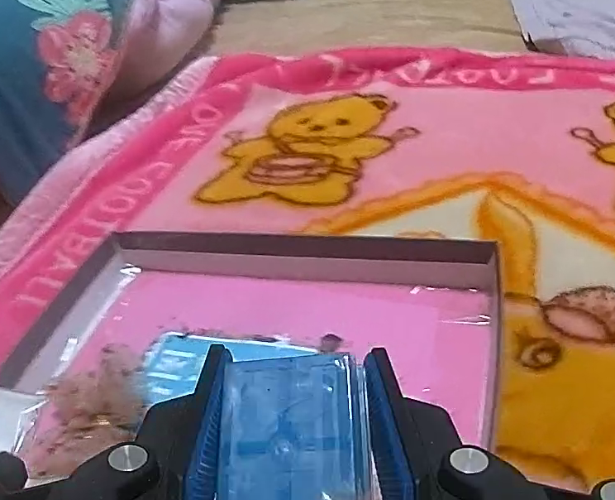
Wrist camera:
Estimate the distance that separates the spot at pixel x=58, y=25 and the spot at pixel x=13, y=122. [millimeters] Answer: 134 mm
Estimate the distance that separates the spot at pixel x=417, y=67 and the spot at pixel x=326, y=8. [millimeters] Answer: 497 mm
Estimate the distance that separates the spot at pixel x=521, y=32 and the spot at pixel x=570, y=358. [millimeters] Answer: 592 mm
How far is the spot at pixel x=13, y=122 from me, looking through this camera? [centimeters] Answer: 48.1 cm
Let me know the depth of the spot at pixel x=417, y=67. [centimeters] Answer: 58.2 cm
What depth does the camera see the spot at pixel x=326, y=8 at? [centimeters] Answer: 98.0 cm
